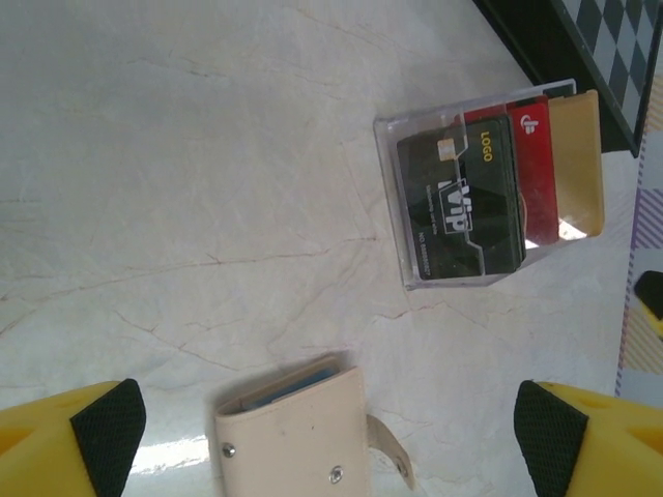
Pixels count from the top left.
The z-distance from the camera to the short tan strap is 0.226 meters.
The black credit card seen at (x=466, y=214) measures 0.061 meters across.
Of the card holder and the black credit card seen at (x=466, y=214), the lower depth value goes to the card holder.
